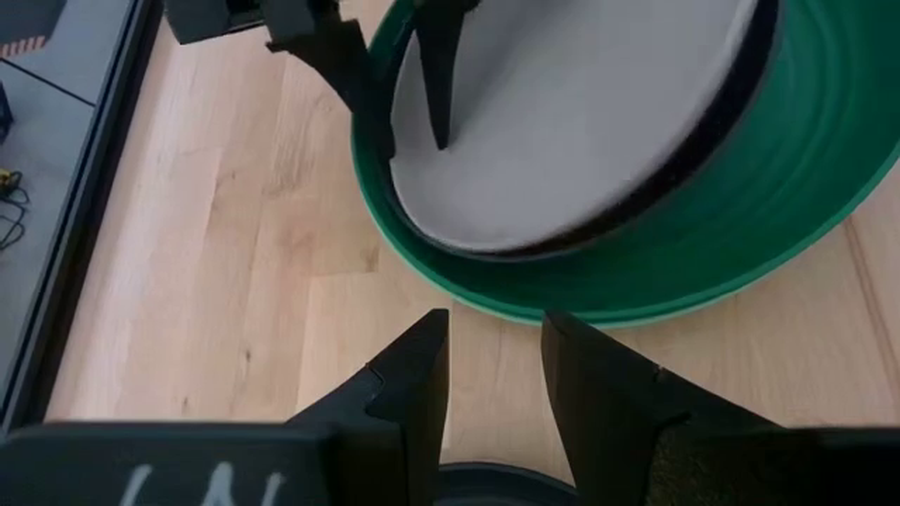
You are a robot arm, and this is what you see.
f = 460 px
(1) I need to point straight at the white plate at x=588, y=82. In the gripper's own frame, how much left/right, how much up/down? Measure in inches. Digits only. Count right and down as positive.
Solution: (+2.0, -2.4)
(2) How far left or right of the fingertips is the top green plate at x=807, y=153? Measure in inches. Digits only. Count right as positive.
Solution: +5.3
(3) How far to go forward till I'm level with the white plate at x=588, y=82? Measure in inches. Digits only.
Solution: 5.1
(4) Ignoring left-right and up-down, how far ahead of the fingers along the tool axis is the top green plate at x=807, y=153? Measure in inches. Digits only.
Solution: 3.6
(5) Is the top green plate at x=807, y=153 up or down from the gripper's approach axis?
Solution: up
